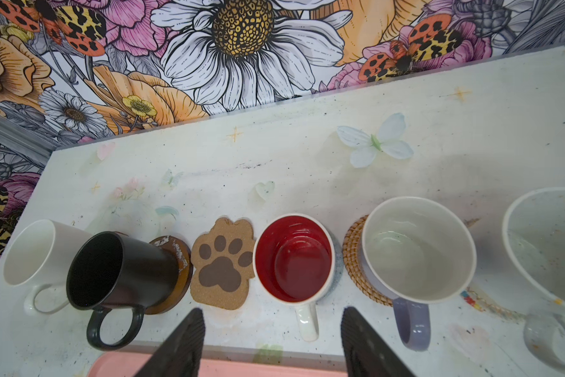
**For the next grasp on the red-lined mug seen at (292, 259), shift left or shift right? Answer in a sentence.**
Aligning the TCP with the red-lined mug seen at (292, 259) requires a shift to the right.

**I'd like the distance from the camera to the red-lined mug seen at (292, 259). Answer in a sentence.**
In camera coordinates, the red-lined mug seen at (292, 259) has a depth of 0.293 m.

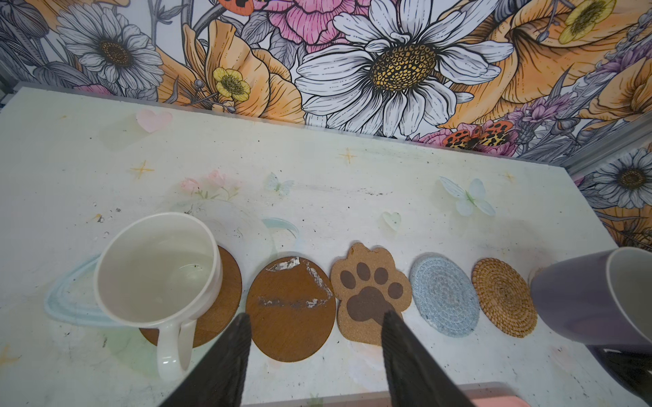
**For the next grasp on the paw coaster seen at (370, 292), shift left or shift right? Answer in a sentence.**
Aligning the TCP with the paw coaster seen at (370, 292) requires a shift to the right.

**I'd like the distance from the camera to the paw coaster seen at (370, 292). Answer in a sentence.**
In camera coordinates, the paw coaster seen at (370, 292) has a depth of 0.307 m.

